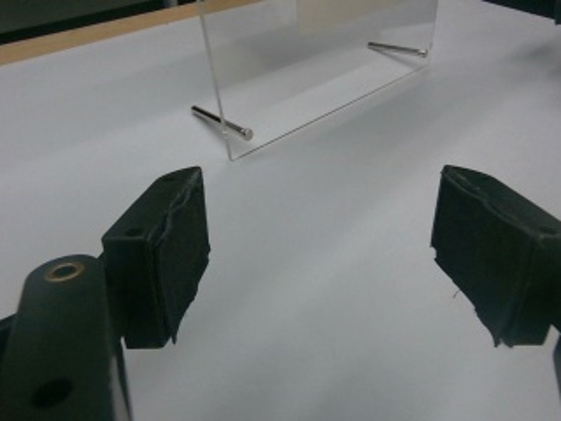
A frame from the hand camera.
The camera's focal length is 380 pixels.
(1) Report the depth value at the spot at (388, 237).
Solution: ~21.3cm
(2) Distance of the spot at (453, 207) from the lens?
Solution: ~9.5cm
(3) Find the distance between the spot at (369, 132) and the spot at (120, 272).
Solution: ~24.2cm
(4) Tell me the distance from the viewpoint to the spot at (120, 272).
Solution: ~7.7cm
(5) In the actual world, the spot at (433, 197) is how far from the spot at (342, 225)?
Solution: ~6.7cm
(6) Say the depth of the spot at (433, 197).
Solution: ~23.8cm
